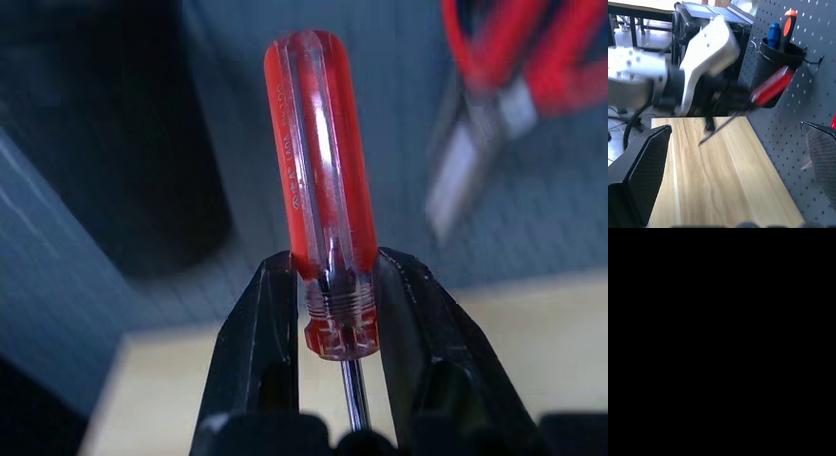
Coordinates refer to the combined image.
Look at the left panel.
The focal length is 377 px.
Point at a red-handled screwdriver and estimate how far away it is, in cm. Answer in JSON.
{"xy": [321, 189], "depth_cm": 9.9}
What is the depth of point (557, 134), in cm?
22.0
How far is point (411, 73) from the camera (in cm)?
19.8
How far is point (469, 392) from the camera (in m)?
0.06
